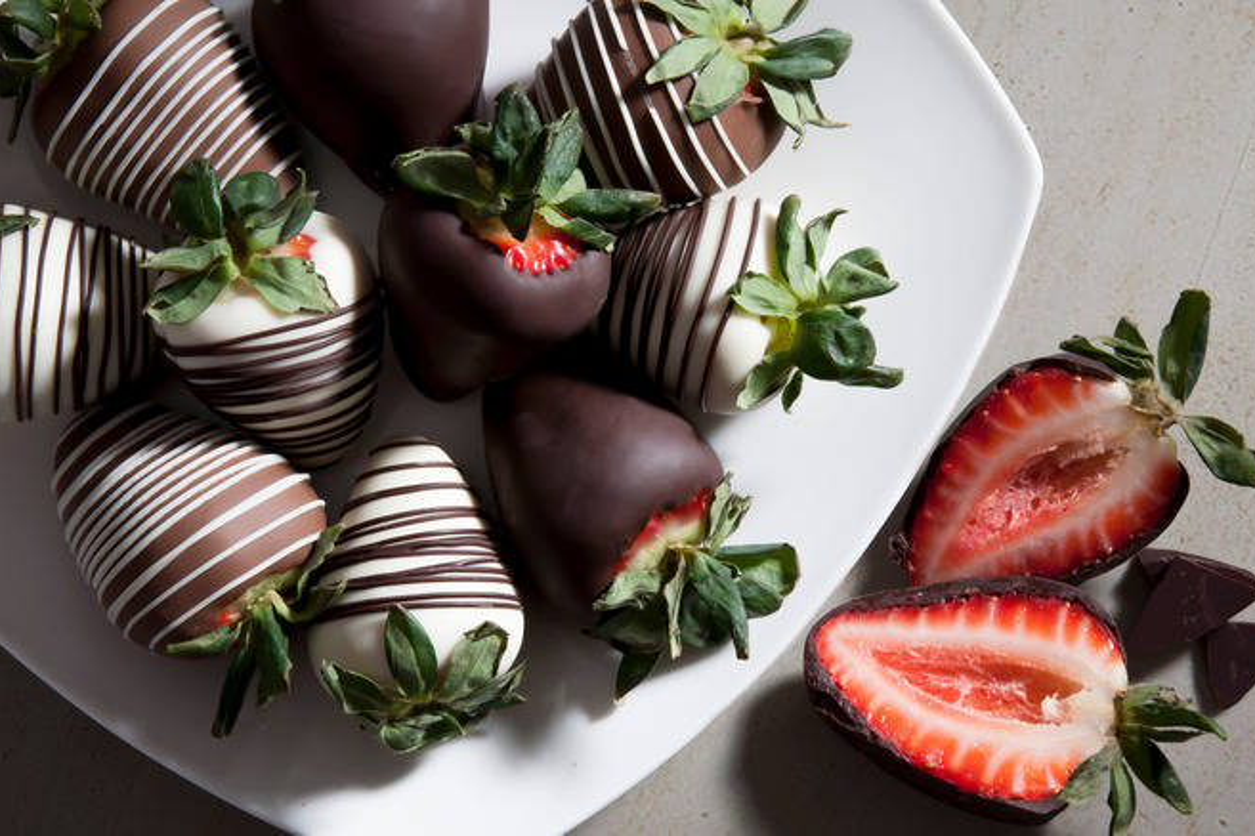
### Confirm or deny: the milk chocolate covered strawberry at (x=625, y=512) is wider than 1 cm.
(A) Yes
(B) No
A

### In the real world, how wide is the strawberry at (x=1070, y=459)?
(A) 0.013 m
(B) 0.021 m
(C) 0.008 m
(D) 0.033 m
D

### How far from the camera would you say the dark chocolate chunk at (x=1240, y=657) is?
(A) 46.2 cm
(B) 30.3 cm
B

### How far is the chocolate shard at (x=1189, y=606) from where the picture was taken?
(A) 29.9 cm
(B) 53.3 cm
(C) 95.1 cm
A

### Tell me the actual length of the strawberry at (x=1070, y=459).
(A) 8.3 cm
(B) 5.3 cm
B

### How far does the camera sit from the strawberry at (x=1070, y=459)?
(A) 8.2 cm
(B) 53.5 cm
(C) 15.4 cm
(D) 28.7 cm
D

